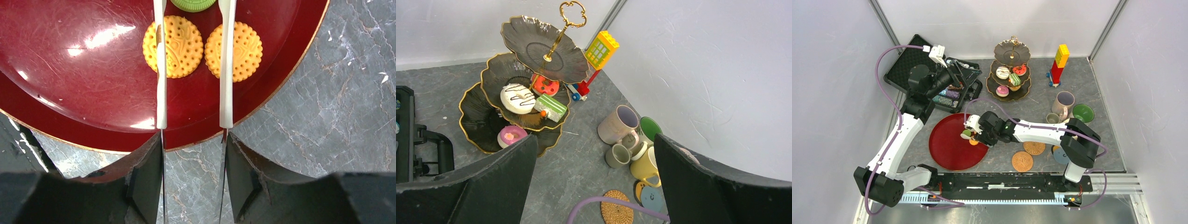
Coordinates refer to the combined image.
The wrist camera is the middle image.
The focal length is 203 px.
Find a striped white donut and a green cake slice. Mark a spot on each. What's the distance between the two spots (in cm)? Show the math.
Striped white donut: at (517, 98), depth ≈ 39.4 cm
Green cake slice: at (552, 106), depth ≈ 44.2 cm
Difference across the image ≈ 6.0 cm
Depth difference = 44.2 − 39.4 = 4.8 cm
Distance = √(difference across the image² + depth difference²) = √(6.0² + 4.8²) = 7.7 cm
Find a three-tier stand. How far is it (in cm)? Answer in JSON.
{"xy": [532, 46], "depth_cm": 38.0}
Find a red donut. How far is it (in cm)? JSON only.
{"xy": [545, 86], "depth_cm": 46.8}
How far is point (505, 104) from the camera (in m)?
0.39
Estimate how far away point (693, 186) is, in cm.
8.8
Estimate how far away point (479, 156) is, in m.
0.45
